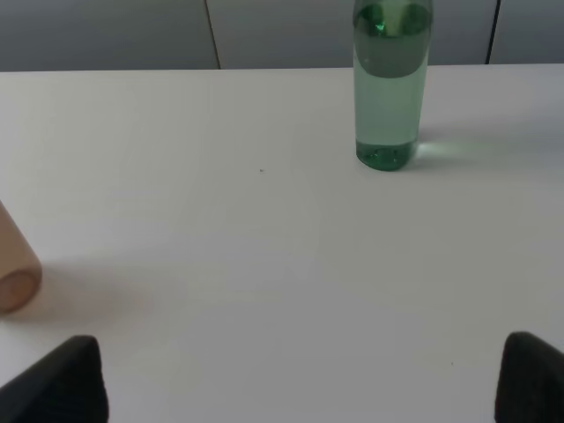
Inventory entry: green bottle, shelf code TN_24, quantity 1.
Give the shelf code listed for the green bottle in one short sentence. The green bottle's shelf code is TN_24.
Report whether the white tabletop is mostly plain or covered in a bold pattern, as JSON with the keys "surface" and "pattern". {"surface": "white tabletop", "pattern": "mostly plain"}
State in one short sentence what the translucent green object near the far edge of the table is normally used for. It is normally used for holding liquid, such as a drink.
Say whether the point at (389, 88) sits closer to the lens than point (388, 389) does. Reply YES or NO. NO
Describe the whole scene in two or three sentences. A mostly empty white tabletop has a translucent green bottle standing near its far edge and part of a tan, rounded object at the left. Grey panels with dark seams are behind the table. Two black gripper fingertips show in the bottom corners.
